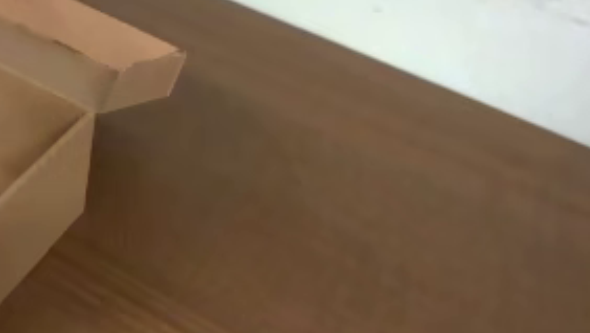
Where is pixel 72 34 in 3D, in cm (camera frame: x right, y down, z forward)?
(-18.9, -11.2, 55.2)

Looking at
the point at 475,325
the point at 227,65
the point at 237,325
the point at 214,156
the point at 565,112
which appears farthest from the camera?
the point at 565,112

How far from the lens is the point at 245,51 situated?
69.4cm

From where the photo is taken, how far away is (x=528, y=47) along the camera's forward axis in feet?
2.277

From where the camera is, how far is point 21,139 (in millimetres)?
463

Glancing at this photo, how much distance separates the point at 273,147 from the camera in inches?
23.69

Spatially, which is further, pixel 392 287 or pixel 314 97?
pixel 314 97

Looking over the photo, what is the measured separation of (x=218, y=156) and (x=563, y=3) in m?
0.341

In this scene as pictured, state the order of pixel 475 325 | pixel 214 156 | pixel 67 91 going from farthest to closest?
pixel 214 156, pixel 475 325, pixel 67 91

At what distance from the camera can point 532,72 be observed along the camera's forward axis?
0.708 m

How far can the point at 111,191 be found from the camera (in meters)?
0.512

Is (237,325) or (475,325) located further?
(475,325)

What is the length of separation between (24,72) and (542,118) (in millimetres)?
521

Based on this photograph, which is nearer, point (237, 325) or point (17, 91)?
point (17, 91)

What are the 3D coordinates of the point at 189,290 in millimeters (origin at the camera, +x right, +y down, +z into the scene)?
(-75, 87, 472)

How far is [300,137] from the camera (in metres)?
0.624

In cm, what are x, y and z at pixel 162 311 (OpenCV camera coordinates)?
(-9.0, 9.8, 45.3)

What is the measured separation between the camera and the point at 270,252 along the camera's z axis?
1.701 ft

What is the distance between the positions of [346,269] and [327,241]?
27 millimetres

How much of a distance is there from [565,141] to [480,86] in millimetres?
97

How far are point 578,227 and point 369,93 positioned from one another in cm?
21.8

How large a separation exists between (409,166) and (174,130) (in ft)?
0.699

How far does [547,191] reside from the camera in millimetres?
667
